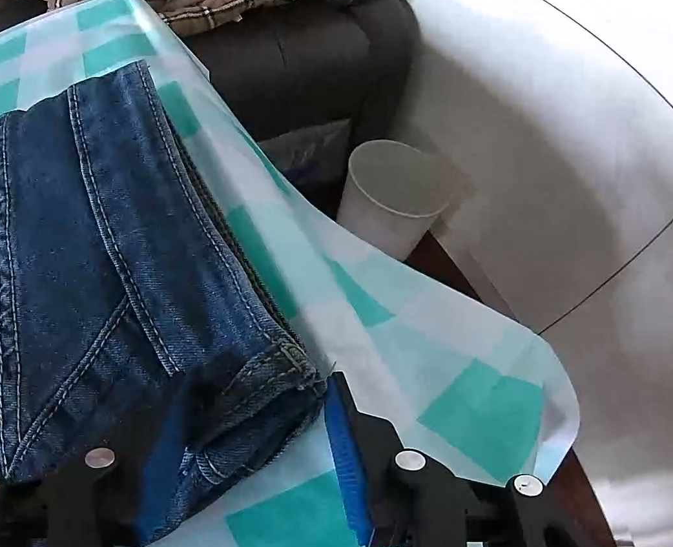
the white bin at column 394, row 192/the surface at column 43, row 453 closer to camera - The surface at column 43, row 453.
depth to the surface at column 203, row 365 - 0.113 m.
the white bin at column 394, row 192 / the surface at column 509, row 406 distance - 0.776 m.
